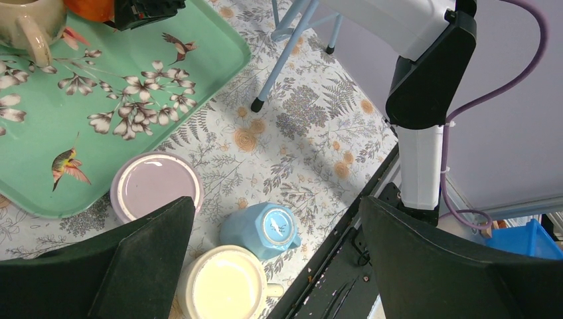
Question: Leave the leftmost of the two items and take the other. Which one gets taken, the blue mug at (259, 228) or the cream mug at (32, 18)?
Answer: the blue mug

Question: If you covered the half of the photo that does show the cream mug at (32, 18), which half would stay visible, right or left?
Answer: right

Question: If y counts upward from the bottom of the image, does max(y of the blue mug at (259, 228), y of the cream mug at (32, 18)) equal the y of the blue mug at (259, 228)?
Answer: no

